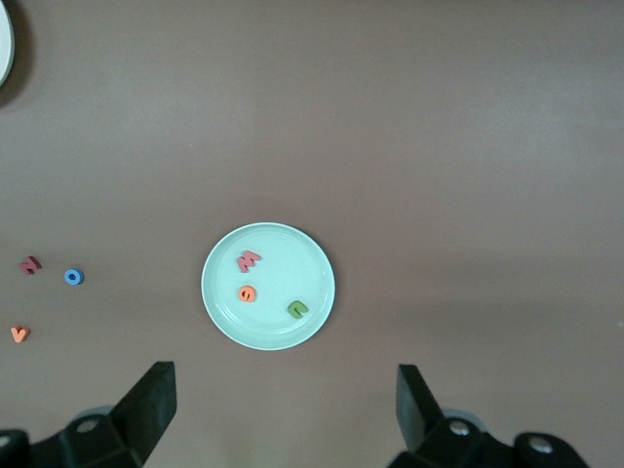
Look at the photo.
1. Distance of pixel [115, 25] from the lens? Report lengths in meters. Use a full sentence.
Pixel [115, 25] appears at a camera distance of 0.53 m.
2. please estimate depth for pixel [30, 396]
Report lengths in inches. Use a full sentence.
The camera is separated from pixel [30, 396] by 25 in.
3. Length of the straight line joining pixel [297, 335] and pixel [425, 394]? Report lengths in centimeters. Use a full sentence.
Pixel [297, 335] and pixel [425, 394] are 48 cm apart.
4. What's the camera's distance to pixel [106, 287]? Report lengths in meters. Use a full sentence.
From the lens, pixel [106, 287] is about 0.60 m away.
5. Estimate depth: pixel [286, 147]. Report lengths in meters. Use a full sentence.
Pixel [286, 147] has a depth from the camera of 0.55 m.
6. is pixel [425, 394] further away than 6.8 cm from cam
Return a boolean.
true
